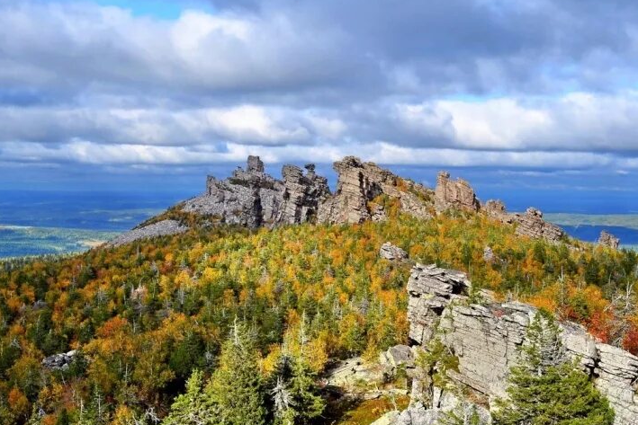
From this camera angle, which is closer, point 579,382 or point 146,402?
point 579,382

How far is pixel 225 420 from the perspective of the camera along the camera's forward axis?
38.8 m

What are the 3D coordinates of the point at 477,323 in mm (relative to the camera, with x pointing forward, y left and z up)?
(53570, -15915, -11199)

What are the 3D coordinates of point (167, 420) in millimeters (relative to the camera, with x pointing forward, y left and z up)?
(37400, 10711, -14777)

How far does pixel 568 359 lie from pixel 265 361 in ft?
143

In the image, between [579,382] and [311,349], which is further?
[311,349]

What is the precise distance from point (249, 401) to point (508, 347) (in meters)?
24.6

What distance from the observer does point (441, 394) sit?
53818mm

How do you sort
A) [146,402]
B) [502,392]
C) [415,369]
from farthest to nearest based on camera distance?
1. [146,402]
2. [415,369]
3. [502,392]

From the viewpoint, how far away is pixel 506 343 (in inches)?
1967

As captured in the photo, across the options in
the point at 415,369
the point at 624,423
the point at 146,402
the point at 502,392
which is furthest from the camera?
the point at 146,402

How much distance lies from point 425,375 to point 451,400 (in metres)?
9.64

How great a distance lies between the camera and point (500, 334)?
5050cm

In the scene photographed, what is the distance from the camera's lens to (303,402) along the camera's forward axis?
54.7 m

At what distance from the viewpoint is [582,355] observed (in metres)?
41.4

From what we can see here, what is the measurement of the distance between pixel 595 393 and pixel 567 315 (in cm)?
2524

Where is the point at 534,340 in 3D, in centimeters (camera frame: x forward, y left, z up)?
(4344, -1753, -1055)

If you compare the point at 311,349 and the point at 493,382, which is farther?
the point at 311,349

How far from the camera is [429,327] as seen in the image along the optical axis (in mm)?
65424

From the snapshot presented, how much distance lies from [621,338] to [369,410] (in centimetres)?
2680

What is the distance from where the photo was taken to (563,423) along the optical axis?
3697 cm

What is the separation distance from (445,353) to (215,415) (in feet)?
98.5

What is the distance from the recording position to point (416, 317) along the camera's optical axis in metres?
67.4
